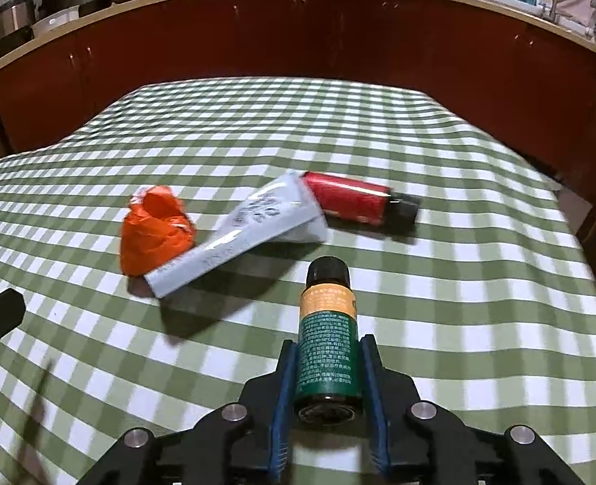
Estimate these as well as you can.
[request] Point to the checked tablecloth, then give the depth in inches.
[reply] x=483, y=284, 6.0 inches
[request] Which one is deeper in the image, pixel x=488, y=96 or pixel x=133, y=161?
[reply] Pixel x=488, y=96
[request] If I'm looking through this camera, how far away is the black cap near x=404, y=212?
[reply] 6.7 inches
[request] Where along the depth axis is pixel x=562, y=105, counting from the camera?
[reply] 41.4 inches
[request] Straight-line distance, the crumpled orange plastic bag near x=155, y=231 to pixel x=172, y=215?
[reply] 0.7 inches
